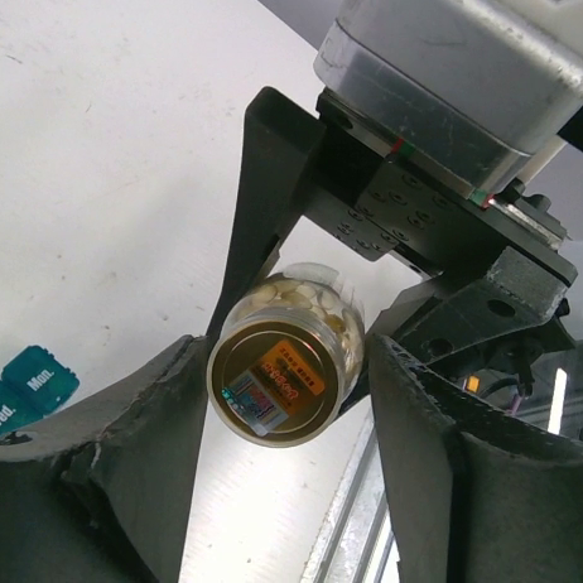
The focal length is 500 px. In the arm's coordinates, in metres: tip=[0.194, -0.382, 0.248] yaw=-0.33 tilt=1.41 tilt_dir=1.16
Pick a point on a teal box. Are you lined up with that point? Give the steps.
Teal box: at (33, 374)
Where the gripper would land if lowered straight down: (288, 344)
Offset right in the image ≈ -0.073 m
Offset up in the image ≈ 0.041 m, ignoring height (the point only appears below the landing spot because of the viewpoint)
Image right, in the arm's axes = (cos(yaw), sin(yaw)) = (cos(-0.33), sin(-0.33)) = (0.946, -0.324)
Image up, in the arm's axes = (-sin(yaw), cos(yaw)) = (0.324, 0.946)
Move = offset right · image right + offset up · image up = -0.073 · (0.946, -0.324) + 0.041 · (0.324, 0.946) = (-0.056, 0.062) m
Target = tip + move = (0.194, -0.382) + (-0.056, 0.062) = (0.138, -0.320) m
Distance to move = √((-0.056)² + 0.062²) = 0.084 m
Lined up (within 0.02 m)? 0.084 ≥ 0.02, so no
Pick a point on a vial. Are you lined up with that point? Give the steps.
Vial: at (285, 359)
Where the gripper would land if lowered straight down: (288, 344)
Offset right in the image ≈ -0.003 m
Offset up in the image ≈ -0.007 m
Image right, in the arm's axes = (cos(yaw), sin(yaw)) = (cos(-0.33), sin(-0.33)) = (0.946, -0.324)
Image up, in the arm's axes = (-sin(yaw), cos(yaw)) = (0.324, 0.946)
Move = offset right · image right + offset up · image up = -0.003 · (0.946, -0.324) + (-0.007) · (0.324, 0.946) = (-0.005, -0.006) m
Target = tip + move = (0.194, -0.382) + (-0.005, -0.006) = (0.189, -0.388) m
Distance to move = √((-0.005)² + (-0.006)²) = 0.008 m
Lined up (within 0.02 m)? 0.008 < 0.02, so yes
